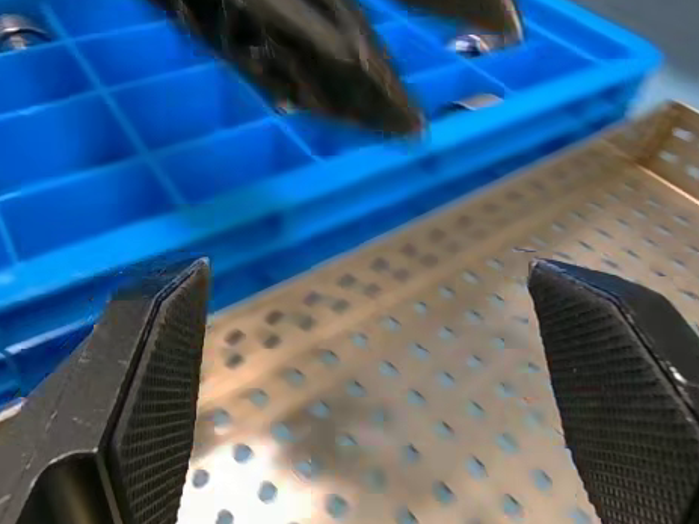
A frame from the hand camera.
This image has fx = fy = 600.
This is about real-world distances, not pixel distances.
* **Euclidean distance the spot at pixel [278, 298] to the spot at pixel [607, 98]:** 17.6 centimeters
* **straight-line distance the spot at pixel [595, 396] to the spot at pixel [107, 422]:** 6.4 centimeters
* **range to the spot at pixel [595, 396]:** 8.6 centimeters
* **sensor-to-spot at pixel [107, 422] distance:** 6.1 centimeters
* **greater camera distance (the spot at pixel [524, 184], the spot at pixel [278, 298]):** the spot at pixel [524, 184]
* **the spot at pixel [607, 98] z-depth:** 27.2 centimeters
